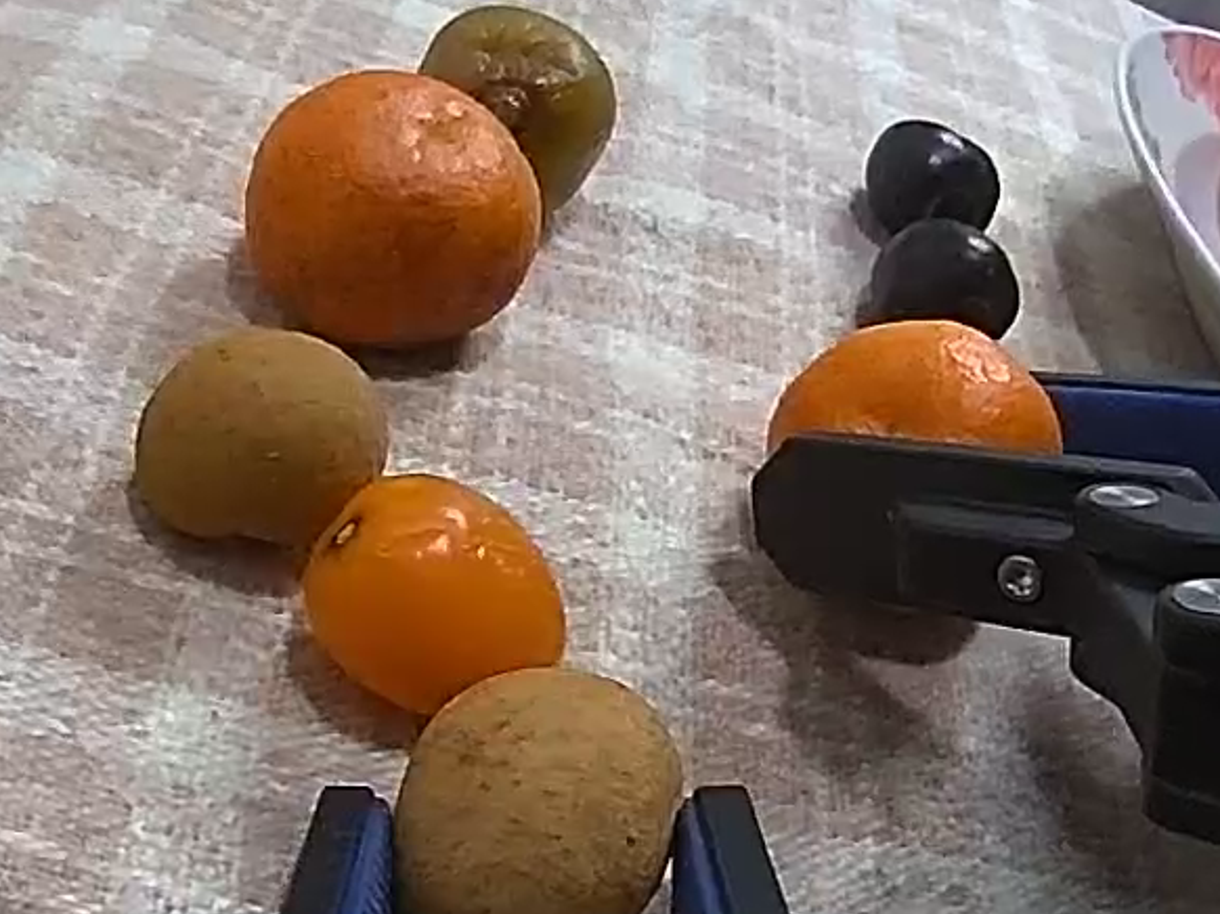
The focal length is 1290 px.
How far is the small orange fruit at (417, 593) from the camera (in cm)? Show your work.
True span ≈ 2.5 cm
Edge pixels: (311, 642), (534, 541)
Span in pixels = √((534 - 311)² + (642 - 541)²) = 245 px
Distance = focal length · true span / span in pixels = 1290 · 2.5 / 245 = 13.2 cm
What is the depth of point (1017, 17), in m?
0.321
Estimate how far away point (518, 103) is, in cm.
18.2
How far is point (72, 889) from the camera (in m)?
0.114
